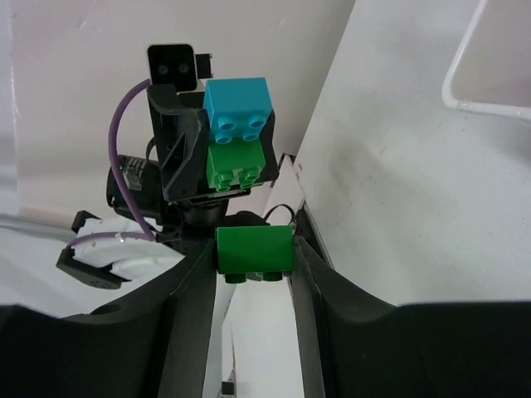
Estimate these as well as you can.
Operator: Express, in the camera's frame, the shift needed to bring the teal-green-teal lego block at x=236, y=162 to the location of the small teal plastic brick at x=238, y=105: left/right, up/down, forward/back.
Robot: Right by 3 mm, up by 25 mm and back by 27 mm.
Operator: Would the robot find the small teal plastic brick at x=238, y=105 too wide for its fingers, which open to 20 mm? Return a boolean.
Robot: True
